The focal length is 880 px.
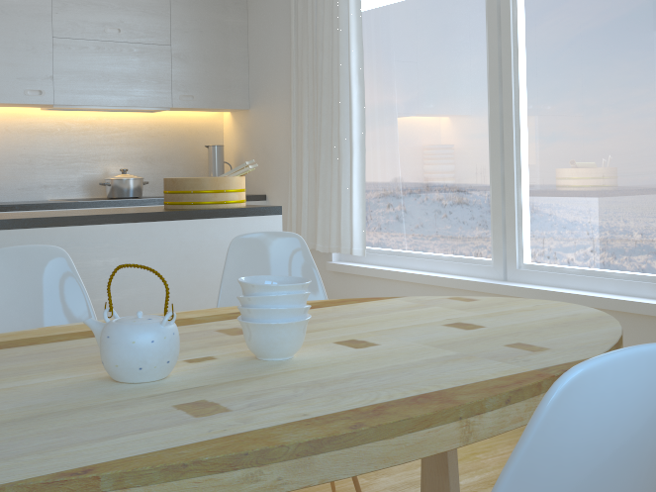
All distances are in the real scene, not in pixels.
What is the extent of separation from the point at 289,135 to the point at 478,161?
5.07 ft

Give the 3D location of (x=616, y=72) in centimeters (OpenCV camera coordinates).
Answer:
(125, -75, 378)

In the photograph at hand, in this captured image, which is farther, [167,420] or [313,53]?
[313,53]

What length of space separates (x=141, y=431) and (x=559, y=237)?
3115mm

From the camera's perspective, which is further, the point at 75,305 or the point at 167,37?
the point at 167,37

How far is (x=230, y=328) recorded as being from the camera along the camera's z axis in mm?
2156

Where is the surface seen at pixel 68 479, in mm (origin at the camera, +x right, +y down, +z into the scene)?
(-325, 291, 1123)

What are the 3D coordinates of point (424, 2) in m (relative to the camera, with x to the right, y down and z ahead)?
(0.53, -1.33, 4.72)

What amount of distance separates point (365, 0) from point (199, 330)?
3472 millimetres

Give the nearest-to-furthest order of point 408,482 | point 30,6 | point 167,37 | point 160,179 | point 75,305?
point 75,305, point 408,482, point 30,6, point 167,37, point 160,179

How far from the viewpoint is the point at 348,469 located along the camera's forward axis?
1305mm

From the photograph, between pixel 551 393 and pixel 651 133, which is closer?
pixel 551 393

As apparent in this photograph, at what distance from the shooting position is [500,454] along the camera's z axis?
3473mm

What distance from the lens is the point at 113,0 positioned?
5.48 metres

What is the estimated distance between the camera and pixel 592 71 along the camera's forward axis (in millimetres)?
3880

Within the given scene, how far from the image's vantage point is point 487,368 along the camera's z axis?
1.68 m

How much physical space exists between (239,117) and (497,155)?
8.05 feet

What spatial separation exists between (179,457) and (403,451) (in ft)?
1.16

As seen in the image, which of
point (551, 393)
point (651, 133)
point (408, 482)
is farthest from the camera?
point (651, 133)

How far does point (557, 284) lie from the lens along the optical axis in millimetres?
4100

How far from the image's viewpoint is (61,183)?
577 centimetres

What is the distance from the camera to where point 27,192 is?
564 cm

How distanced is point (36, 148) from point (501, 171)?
10.1 feet
